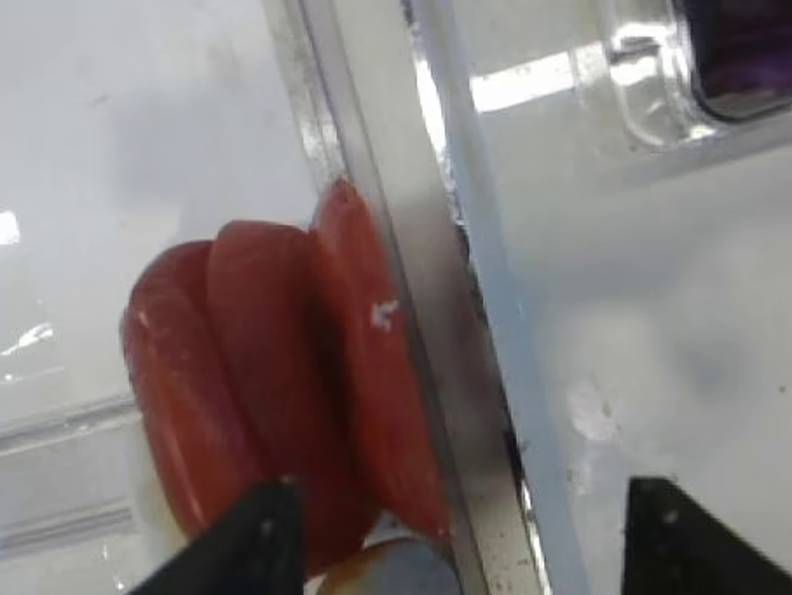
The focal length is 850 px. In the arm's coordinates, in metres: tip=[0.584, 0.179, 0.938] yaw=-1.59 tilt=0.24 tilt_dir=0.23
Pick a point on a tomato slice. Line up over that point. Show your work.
Tomato slice: at (395, 454)
Going straight down, the gripper lands at: (481, 391)
Gap right in the picture ≈ -0.016 m
Gap up in the picture ≈ -0.001 m
Picture right, in the arm's axes = (cos(yaw), sin(yaw)) = (cos(-1.59), sin(-1.59)) = (-0.019, -1.000)
Picture up, in the arm's axes = (-sin(yaw), cos(yaw)) = (1.000, -0.019)
Move = gap right × picture right + gap up × picture up = -0.016 × (-0.019, -1.000) + (-0.001) × (1.000, -0.019) = (-0.001, 0.016) m
Target = tip + move = (0.584, 0.179) + (-0.001, 0.016) = (0.583, 0.195) m
Length of the move = √((-0.001)² + 0.016²) = 0.016 m
Already lined up (within 0.02 m)? 0.016 < 0.02, so yes
